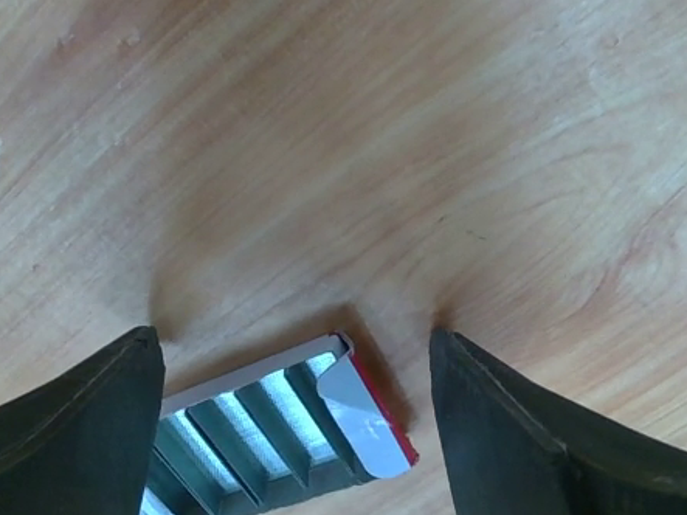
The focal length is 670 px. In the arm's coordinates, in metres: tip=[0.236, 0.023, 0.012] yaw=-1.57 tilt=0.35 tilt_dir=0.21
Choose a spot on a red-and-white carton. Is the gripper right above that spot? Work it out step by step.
Red-and-white carton: at (270, 430)
Going straight down, the gripper lands at: (275, 343)
Error right in the picture: about -0.001 m
Error up in the picture: about -0.022 m
Picture right, in the arm's axes = (cos(yaw), sin(yaw)) = (cos(-1.57), sin(-1.57)) = (0.001, -1.000)
Picture up, in the arm's axes = (-sin(yaw), cos(yaw)) = (1.000, 0.001)
Move = error right * picture right + error up * picture up = -0.001 * (0.001, -1.000) + (-0.022) * (1.000, 0.001) = (-0.022, 0.001) m
New position = tip + move = (0.236, 0.023) + (-0.022, 0.001) = (0.214, 0.024) m
Distance to move = sqrt((-0.022)^2 + 0.001^2) = 0.022 m
Lined up (within 0.02 m)? 0.022 >= 0.02, so no
